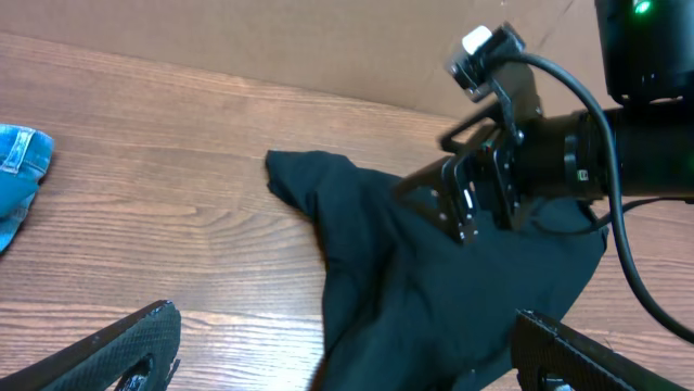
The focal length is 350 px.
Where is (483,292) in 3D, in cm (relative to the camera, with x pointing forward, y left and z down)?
(45.5, -17.5, 12.4)

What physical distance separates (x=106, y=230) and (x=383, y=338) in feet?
1.058

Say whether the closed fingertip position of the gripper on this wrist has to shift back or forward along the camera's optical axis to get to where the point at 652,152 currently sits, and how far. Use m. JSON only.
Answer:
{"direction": "forward", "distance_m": 0.097}

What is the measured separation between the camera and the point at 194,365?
0.329 metres

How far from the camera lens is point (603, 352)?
0.067 meters

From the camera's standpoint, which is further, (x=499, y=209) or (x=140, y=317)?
(x=499, y=209)

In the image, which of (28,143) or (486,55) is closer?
(486,55)

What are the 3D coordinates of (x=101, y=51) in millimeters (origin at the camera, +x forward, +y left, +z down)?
(521, 369, -216)

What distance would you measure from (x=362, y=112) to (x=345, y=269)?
0.291 meters

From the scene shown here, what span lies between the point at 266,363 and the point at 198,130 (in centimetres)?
31.7

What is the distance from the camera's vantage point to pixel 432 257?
46.2 centimetres

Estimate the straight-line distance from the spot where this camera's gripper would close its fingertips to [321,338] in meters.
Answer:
0.302

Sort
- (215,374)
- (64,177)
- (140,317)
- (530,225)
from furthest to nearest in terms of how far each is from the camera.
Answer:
(530,225) → (64,177) → (215,374) → (140,317)

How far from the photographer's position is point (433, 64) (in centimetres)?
56.4

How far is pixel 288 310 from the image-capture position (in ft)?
1.247

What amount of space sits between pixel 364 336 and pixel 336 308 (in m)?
0.043

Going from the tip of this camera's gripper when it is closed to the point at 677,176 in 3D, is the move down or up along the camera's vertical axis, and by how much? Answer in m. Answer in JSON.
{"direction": "up", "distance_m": 0.044}

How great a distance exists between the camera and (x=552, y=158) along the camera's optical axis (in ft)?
0.744

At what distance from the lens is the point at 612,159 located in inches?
7.96

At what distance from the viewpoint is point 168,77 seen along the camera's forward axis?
20.75 inches

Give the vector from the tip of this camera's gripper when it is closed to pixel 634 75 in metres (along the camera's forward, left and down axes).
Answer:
(0.093, -0.156, -0.099)

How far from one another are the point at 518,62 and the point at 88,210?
0.441 meters

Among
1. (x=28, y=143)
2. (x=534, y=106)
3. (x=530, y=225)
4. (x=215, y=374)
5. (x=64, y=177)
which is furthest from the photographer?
(x=530, y=225)

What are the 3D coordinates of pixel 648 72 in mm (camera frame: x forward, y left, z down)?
(183, -158, -65)

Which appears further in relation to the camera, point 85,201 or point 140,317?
point 85,201

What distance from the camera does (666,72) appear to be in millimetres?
179

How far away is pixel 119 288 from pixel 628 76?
442mm
